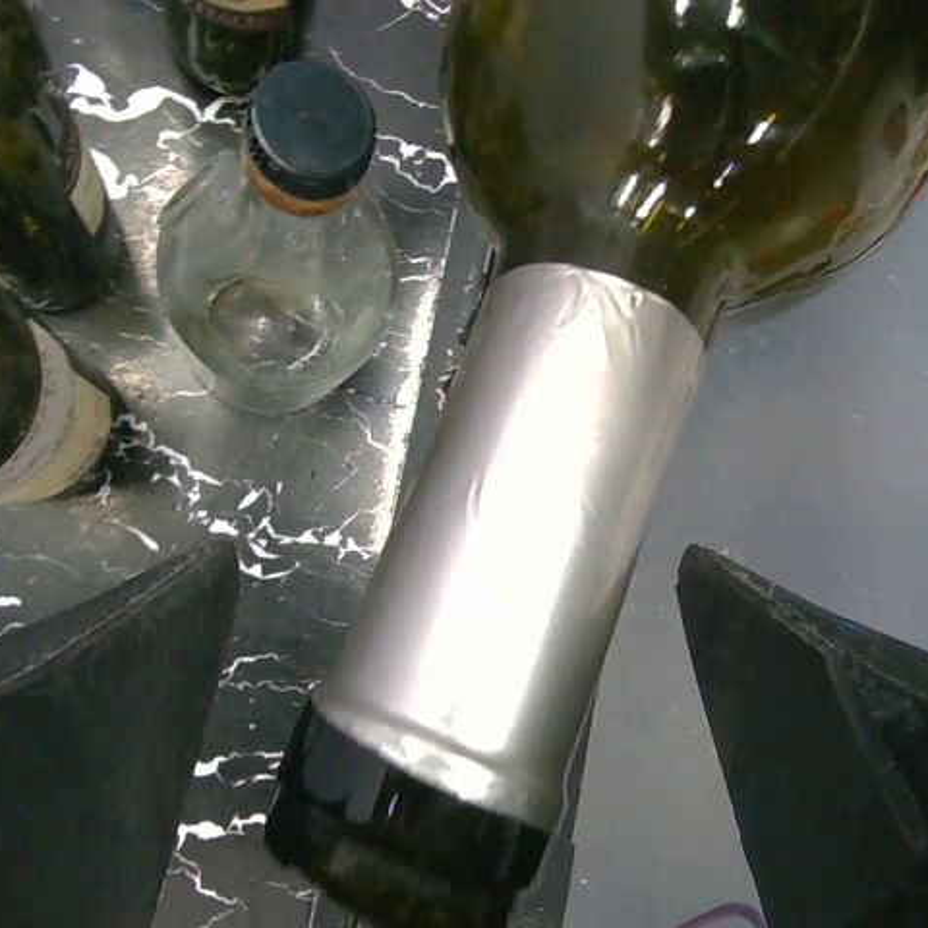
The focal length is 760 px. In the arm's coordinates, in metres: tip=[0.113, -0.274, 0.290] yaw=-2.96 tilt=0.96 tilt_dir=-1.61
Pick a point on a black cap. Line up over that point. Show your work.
Black cap: at (312, 124)
Going straight down, the gripper lands at: (457, 562)
Offset right in the picture ≈ -0.028 m
Offset up in the picture ≈ 0.094 m
Picture right, in the arm's axes = (cos(yaw), sin(yaw)) = (cos(-2.96), sin(-2.96)) = (-0.984, -0.181)
Picture up, in the arm's axes = (-sin(yaw), cos(yaw)) = (0.181, -0.984)
Move = offset right · picture right + offset up · picture up = -0.028 · (-0.984, -0.181) + 0.094 · (0.181, -0.984) = (0.045, -0.087) m
Target = tip + move = (0.113, -0.274) + (0.045, -0.087) = (0.158, -0.361) m
Length of the move = √(0.045² + (-0.087)²) = 0.098 m
Lined up before moving (within 0.02 m)? 0.098 ≥ 0.02, so no
